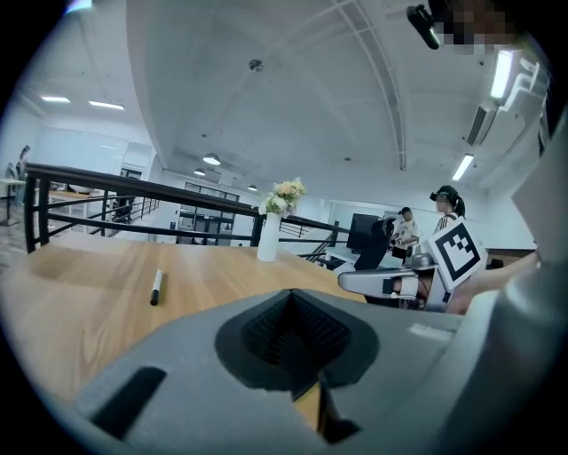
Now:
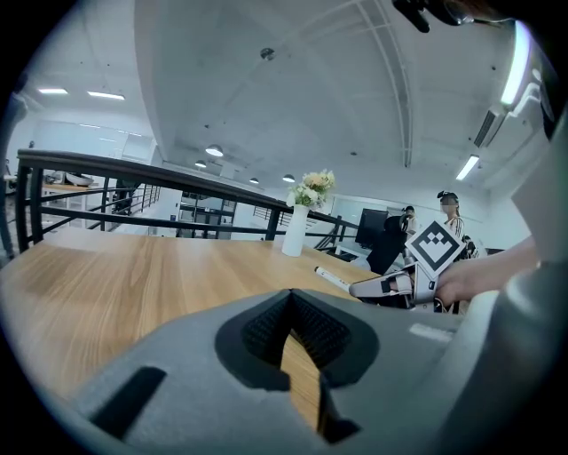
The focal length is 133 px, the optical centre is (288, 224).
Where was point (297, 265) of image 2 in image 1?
[266, 269]
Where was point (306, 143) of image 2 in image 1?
[301, 150]
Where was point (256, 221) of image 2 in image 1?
hidden
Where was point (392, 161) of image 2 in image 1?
[387, 164]
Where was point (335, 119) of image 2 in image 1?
[328, 125]
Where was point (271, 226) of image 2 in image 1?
[254, 233]
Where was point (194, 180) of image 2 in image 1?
[179, 193]
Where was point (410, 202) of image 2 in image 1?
[407, 204]
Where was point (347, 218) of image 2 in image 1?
[343, 223]
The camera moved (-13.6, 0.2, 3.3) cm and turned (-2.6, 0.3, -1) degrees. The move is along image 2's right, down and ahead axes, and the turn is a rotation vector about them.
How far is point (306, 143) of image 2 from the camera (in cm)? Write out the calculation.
Match in image 1: (301, 150)
Lens distortion: too large to triangulate
Depth: about 402.5 cm
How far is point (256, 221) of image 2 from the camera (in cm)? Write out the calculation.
Match in image 1: hidden, so can't triangulate
Depth: about 727.9 cm
